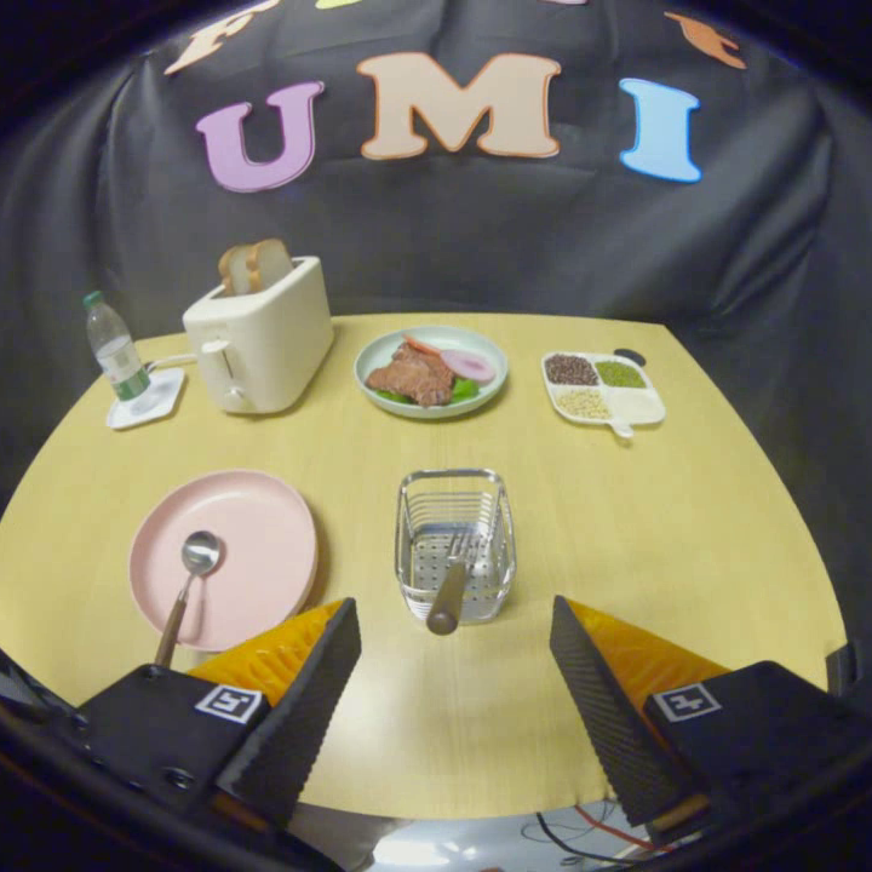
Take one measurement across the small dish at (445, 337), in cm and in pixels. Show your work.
True span ≈ 21.1 cm
Edge pixels: (354, 372), (506, 372)
Apparent span = 506 - 354 = 152 px
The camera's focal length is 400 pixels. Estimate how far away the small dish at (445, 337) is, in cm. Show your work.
Depth = focal length · true span / apparent span = 400 · 21.1 / 152 = 55.5 cm
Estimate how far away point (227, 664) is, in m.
0.082
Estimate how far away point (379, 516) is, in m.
0.375
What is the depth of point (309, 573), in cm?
29.1
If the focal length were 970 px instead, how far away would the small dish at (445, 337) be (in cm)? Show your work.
Depth = focal length · true span / apparent span = 970 · 21.1 / 152 = 134.7 cm
